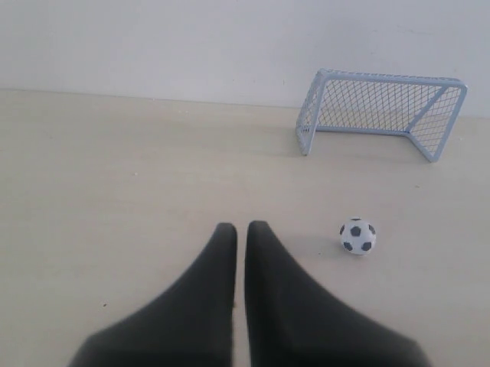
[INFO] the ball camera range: 0.369 metres
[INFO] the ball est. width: 0.034 metres
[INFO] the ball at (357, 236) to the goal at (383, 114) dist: 0.348 metres
